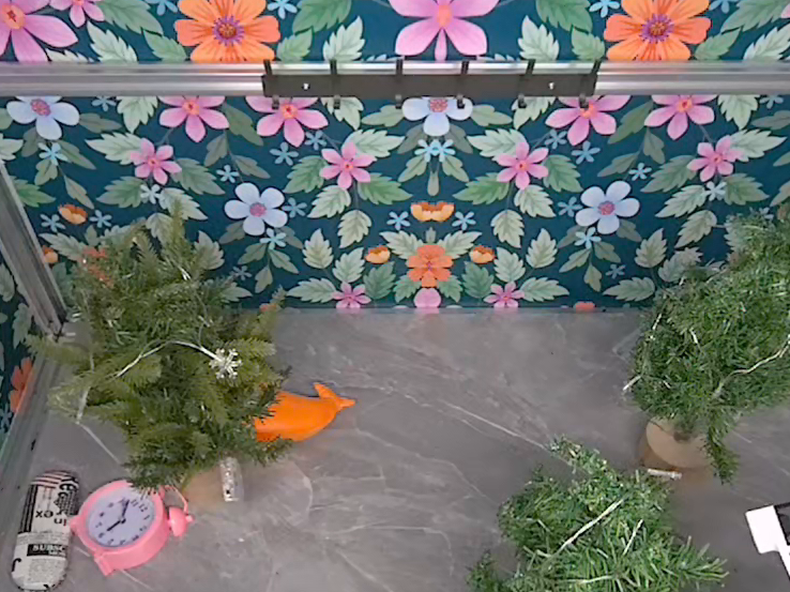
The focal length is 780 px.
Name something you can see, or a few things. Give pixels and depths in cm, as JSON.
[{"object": "orange plush toy", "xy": [293, 415], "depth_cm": 106.0}, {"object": "black hook rail", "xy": [274, 85], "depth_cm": 93.4}]
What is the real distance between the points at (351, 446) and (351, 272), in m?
0.291
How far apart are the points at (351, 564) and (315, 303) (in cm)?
45.9
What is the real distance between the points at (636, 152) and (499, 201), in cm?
19.3
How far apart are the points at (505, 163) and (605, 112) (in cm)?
14.2
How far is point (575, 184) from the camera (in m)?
1.100
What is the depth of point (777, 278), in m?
0.766
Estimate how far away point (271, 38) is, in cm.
92.5
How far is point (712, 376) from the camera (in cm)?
82.7
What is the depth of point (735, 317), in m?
0.809
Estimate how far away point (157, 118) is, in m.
1.006
